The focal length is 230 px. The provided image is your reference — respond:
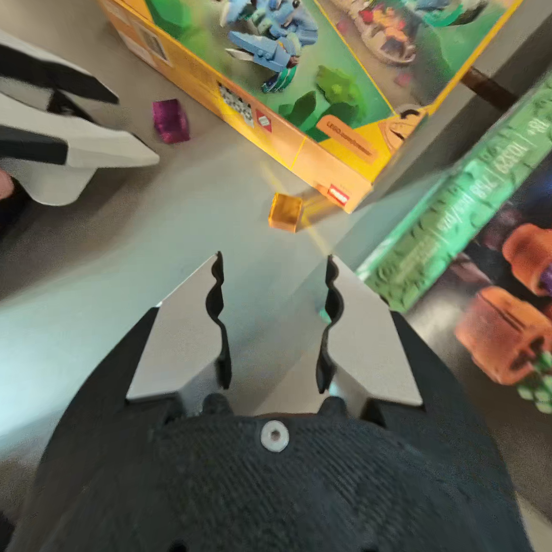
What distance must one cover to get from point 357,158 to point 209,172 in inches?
5.50

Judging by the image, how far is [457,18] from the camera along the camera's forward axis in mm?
165

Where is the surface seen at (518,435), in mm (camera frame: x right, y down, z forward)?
(149, 98, 142)

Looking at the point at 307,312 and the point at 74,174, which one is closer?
the point at 74,174

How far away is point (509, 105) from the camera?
0.724ft

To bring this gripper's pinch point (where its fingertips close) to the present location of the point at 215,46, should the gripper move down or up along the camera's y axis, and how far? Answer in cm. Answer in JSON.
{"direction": "up", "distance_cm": 15.6}

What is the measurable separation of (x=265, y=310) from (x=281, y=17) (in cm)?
22.5

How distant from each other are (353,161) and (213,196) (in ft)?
0.43

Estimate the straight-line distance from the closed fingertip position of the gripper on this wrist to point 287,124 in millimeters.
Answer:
97

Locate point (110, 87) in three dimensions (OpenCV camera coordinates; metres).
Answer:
(-0.169, -0.192, 0.237)

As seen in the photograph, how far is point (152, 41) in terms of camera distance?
194mm

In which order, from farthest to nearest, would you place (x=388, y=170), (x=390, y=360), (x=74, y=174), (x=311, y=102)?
(x=388, y=170), (x=311, y=102), (x=74, y=174), (x=390, y=360)

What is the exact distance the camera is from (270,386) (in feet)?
0.68

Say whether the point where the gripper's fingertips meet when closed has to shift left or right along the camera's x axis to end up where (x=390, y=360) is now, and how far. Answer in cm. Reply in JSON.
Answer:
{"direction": "right", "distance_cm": 3.5}

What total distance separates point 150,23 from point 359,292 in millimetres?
252

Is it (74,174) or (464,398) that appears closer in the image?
(464,398)

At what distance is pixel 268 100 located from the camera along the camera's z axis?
0.551ft

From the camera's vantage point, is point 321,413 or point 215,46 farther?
point 215,46

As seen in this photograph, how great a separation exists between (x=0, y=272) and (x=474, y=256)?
404 mm

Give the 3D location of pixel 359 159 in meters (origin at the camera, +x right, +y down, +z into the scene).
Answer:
(0.059, -0.082, 0.162)

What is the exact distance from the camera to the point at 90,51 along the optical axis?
0.24 metres

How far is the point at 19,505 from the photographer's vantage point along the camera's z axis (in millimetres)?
207

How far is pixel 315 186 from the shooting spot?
215 millimetres

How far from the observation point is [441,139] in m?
0.22

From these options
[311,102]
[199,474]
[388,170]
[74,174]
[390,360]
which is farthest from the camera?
[388,170]

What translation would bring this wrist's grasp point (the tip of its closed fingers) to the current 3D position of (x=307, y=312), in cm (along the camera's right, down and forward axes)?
(2.9, 4.8, 6.0)
